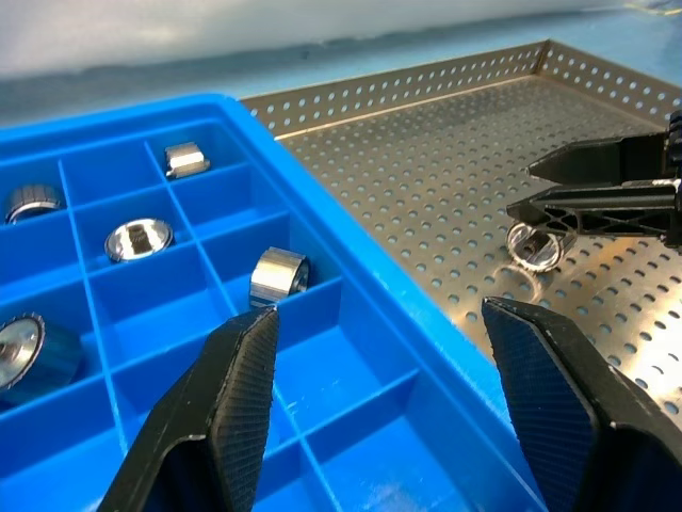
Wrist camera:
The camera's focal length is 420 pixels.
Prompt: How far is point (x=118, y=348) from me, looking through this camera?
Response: Roughly 193 millimeters.

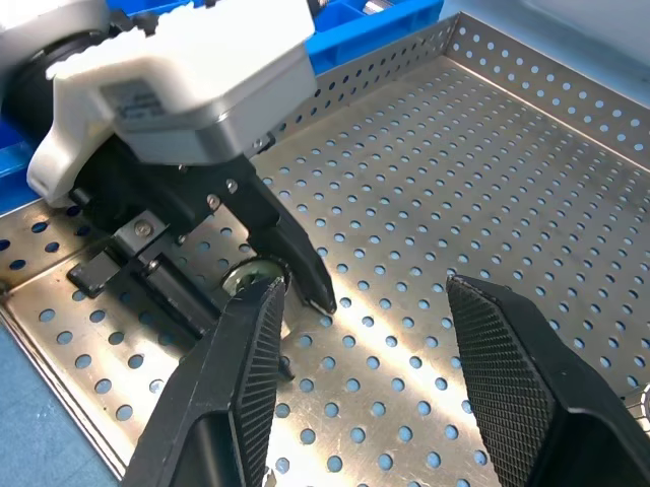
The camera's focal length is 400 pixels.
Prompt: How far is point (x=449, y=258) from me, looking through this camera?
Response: Roughly 256 millimeters.

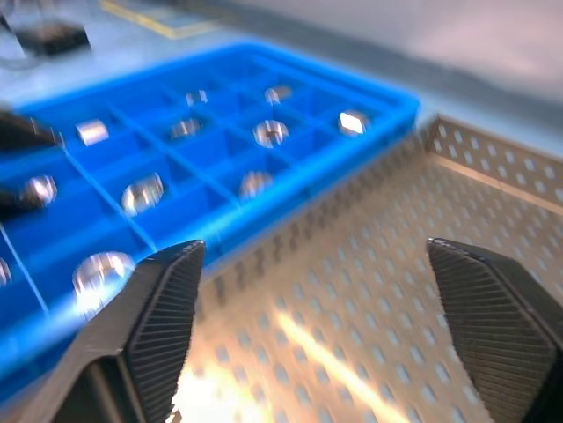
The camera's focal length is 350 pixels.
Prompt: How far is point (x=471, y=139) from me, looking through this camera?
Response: Roughly 315 millimeters.

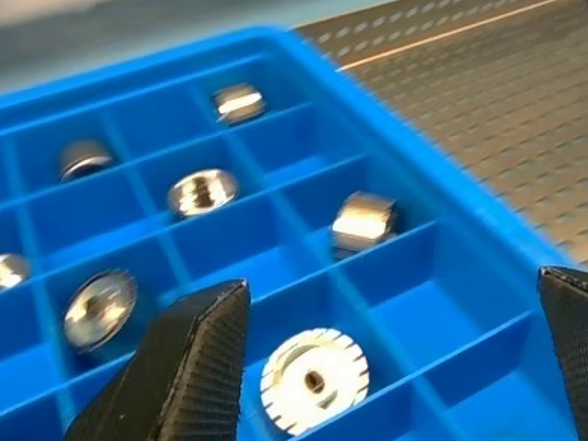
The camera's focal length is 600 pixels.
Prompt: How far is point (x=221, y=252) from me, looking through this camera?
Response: Roughly 277 millimeters.

